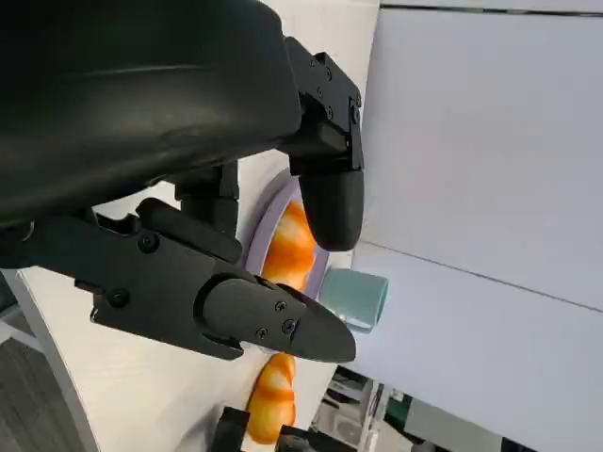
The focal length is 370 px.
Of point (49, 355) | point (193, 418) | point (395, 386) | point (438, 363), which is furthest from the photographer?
point (395, 386)

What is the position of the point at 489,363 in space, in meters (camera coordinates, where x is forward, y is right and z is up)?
(0.747, 0.371, -0.276)

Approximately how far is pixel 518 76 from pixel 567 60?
56mm

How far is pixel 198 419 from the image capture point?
1.116 ft

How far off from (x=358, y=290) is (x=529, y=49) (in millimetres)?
418

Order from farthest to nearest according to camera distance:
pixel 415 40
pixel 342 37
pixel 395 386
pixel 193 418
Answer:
1. pixel 395 386
2. pixel 415 40
3. pixel 342 37
4. pixel 193 418

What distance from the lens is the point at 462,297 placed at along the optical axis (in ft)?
2.327

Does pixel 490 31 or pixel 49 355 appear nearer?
pixel 49 355

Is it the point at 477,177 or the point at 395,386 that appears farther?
the point at 395,386

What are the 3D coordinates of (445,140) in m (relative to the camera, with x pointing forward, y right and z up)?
(0.594, 0.222, 0.140)

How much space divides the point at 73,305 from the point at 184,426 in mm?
185

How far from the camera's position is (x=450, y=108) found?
1.864 feet

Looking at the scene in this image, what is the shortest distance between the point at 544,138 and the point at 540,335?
1.184 ft

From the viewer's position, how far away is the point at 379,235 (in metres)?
0.745

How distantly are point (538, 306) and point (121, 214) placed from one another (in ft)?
2.238

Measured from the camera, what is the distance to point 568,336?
63.5 centimetres

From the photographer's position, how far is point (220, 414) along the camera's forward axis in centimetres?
38.2

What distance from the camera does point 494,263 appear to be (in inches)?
25.39

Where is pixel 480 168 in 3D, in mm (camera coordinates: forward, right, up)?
(584, 276, 94)

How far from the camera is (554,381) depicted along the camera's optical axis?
68.8 centimetres

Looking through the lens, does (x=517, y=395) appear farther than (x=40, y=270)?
Yes

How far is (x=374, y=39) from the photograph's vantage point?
1.904 ft

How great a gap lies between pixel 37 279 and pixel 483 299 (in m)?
0.699
